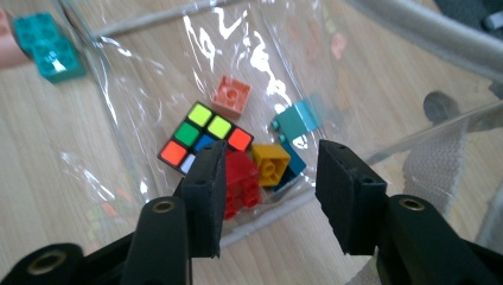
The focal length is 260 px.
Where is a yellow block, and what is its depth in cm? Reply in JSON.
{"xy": [271, 163], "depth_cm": 21.3}
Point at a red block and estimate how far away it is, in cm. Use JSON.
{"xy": [241, 182], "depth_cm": 17.6}
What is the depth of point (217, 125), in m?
0.205
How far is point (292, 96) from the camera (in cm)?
28.5
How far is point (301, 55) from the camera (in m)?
0.300
